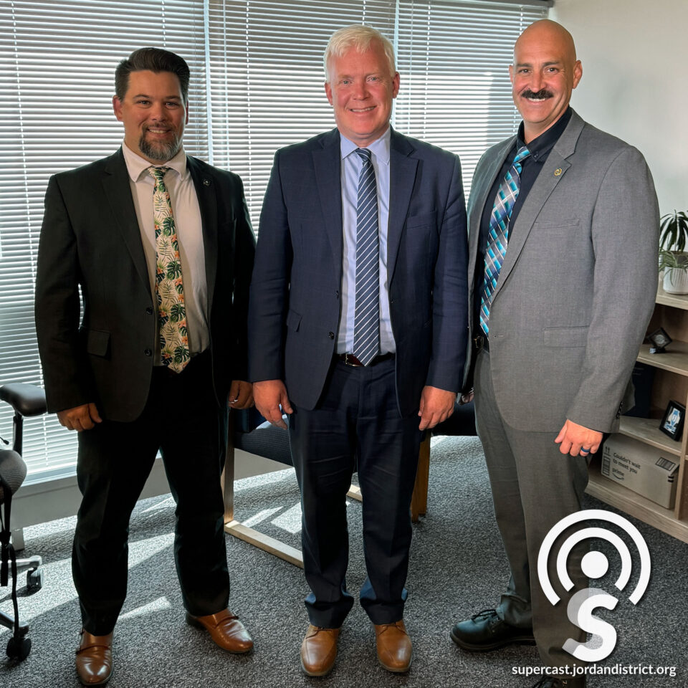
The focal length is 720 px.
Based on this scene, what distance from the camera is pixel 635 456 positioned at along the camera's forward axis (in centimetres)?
321

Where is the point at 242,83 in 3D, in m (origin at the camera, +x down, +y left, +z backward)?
(-1.19, 0.46, -3.25)

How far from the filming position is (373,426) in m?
2.09

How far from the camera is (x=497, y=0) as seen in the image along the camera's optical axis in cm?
385

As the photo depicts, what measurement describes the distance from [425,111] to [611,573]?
96.5 inches

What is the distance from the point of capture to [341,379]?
2055 millimetres

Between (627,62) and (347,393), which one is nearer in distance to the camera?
(347,393)

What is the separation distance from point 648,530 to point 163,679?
81.7 inches

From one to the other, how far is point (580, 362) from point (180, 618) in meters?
1.61

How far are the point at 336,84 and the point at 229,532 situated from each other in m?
1.92

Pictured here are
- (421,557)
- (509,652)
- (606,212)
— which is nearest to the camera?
(606,212)

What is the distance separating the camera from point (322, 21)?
11.0 feet

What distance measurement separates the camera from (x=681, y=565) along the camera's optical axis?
2809mm

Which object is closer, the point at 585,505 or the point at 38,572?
the point at 38,572

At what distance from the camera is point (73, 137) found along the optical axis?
2.91 metres

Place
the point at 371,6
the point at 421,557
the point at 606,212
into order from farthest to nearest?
1. the point at 371,6
2. the point at 421,557
3. the point at 606,212

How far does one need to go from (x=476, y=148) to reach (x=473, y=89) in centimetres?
32

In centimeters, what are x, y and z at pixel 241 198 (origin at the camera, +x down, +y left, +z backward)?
(-45, 32, -223)

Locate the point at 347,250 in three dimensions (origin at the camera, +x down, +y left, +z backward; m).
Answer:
(-0.26, -0.01, -2.00)

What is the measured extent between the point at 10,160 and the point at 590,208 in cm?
221

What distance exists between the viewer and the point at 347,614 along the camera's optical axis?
232 centimetres

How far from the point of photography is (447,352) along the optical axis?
2.04 metres

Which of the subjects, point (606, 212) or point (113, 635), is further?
point (113, 635)
